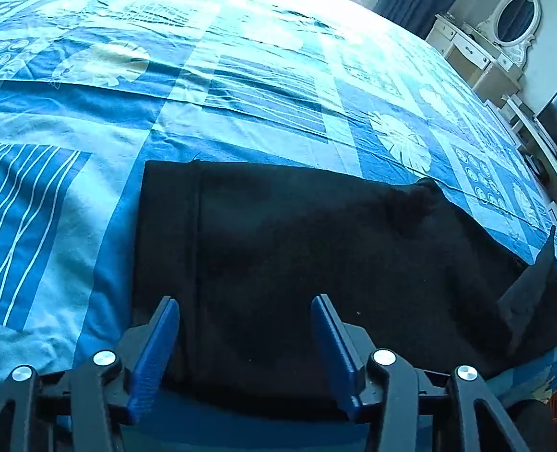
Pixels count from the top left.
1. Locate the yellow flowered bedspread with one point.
I don't see any yellow flowered bedspread in this image.
2. the depth at the spot at (305, 201)?
21.8 centimeters.
3. Locate the blue patterned bedspread and estimate the distance from the camera (centimeters).
(20, 186), 16.6 centimeters
